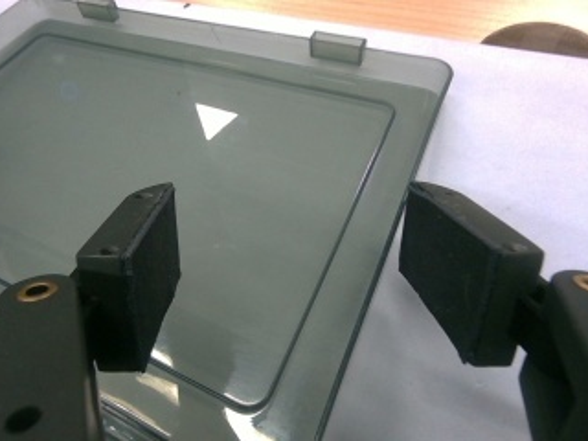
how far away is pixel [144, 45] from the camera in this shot It's 17.7 centimeters away.
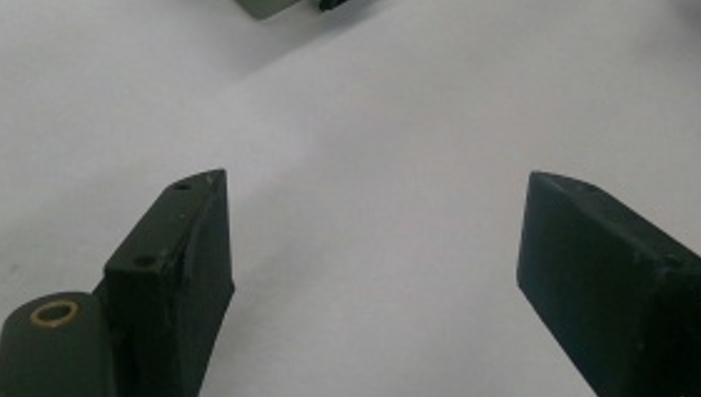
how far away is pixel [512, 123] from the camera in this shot It's 21.3 centimeters away.
